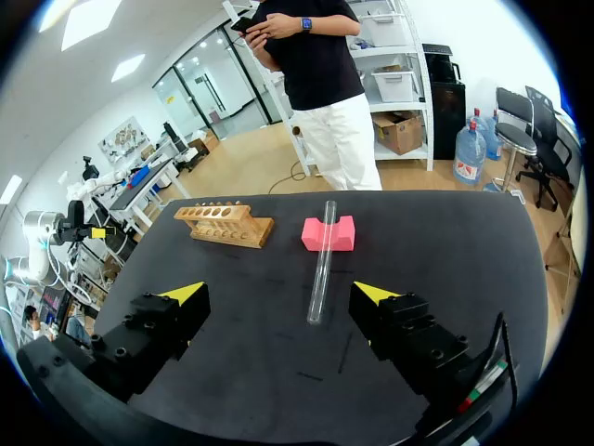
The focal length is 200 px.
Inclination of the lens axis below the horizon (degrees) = 44
